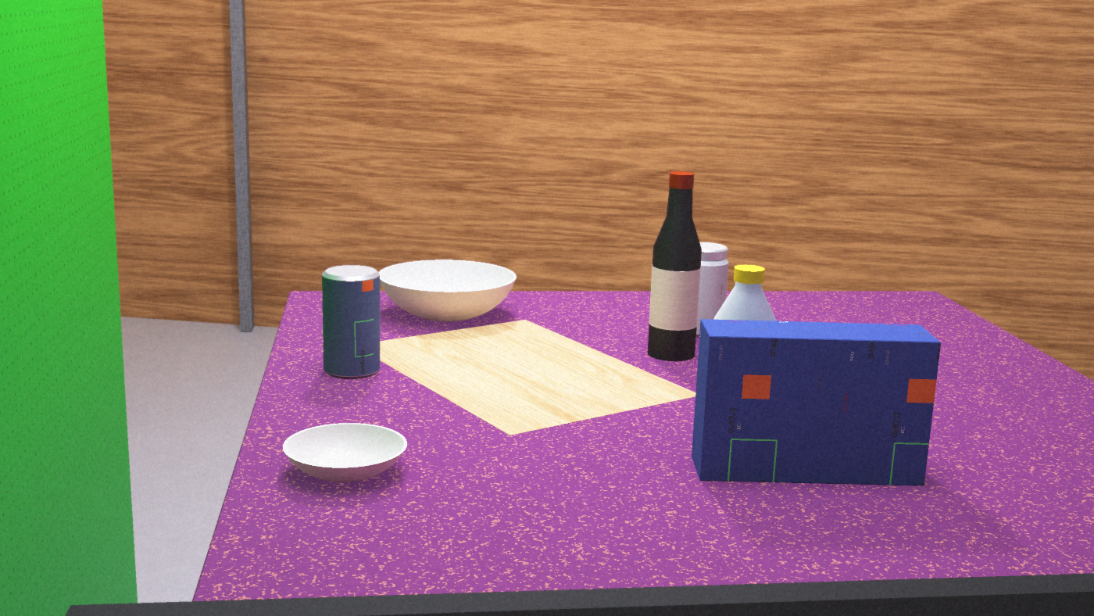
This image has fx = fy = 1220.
If I'm looking through this camera, how far away is the bowl at (x=345, y=451)? Give it in cm. Just the number. 118
Depth of the bottle at (x=675, y=277) from the viewer? Give it in cm. Just the number. 150
Report the depth value at pixel (x=709, y=147). Give it in cm. Just the number. 428
Does the box at (x=813, y=402) lie beyond 200 cm of the camera? no
I'd like to know how much farther pixel (x=1030, y=8) is than pixel (x=109, y=578) from where the camera is. Give it in cm. Just the number. 231
Judging by depth only, is pixel (x=42, y=10) nearer to the viewer than pixel (x=425, y=245)? yes
how far between the box at (x=813, y=402) and the bowl at (x=345, y=451)
Give it in cm. Just the number. 45
